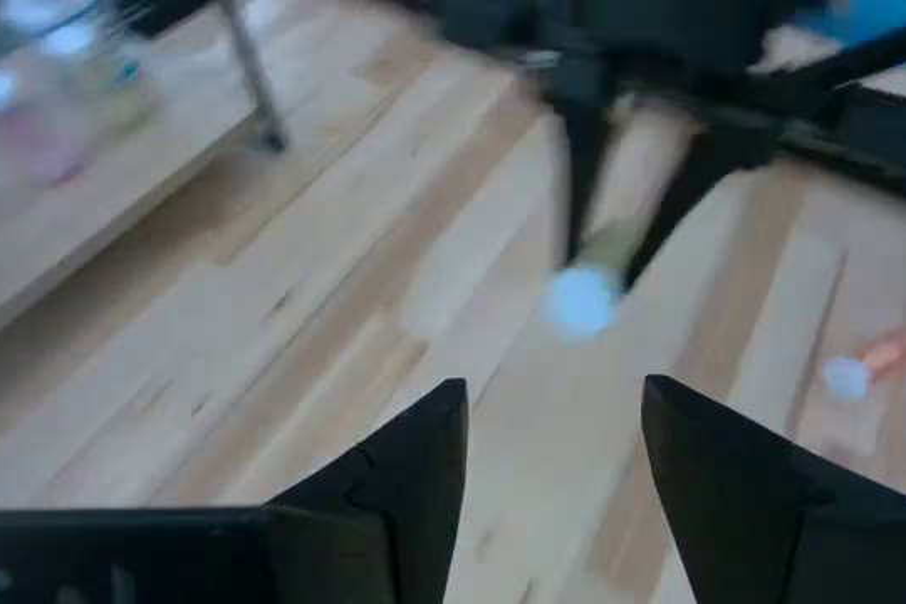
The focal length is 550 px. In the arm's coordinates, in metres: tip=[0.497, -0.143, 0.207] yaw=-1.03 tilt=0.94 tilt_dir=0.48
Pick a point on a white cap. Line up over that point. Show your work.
White cap: at (844, 371)
Going straight down, the gripper lands at: (493, 564)
Error right in the image ≈ 0.226 m
Error up in the image ≈ 0.114 m
Image right, in the arm's axes = (cos(yaw), sin(yaw)) = (cos(-1.03), sin(-1.03)) = (0.515, -0.857)
Image up, in the arm's axes = (-sin(yaw), cos(yaw)) = (0.857, 0.515)
Move = error right × image right + error up × image up = 0.226 × (0.515, -0.857) + 0.114 × (0.857, 0.515) = (0.214, -0.135) m
New position = tip + move = (0.497, -0.143) + (0.214, -0.135) = (0.711, -0.278) m
Distance to move = √(0.214² + (-0.135)²) = 0.253 m
Already lined up (within 0.02 m)? 0.253 ≥ 0.02, so no
